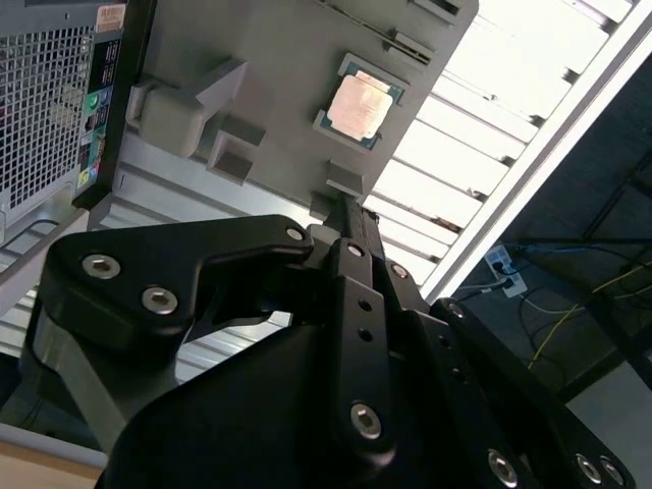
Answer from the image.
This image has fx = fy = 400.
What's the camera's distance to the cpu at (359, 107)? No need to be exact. 13 inches.
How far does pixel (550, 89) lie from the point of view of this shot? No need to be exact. 13 inches.
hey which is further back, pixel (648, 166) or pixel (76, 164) Pixel (648, 166).
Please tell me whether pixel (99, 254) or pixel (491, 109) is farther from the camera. Pixel (491, 109).
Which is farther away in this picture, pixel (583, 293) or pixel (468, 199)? Pixel (583, 293).
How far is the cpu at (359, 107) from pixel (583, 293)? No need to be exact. 56 inches.
